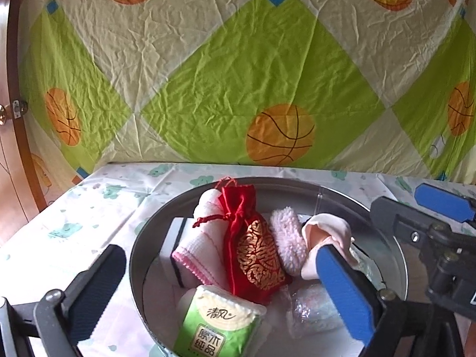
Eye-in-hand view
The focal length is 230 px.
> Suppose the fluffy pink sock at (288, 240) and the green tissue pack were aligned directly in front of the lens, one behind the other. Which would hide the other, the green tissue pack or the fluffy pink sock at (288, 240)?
the green tissue pack
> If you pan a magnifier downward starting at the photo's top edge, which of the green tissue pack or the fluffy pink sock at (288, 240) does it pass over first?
the fluffy pink sock
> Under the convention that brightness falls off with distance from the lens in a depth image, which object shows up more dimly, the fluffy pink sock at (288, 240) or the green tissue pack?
the fluffy pink sock
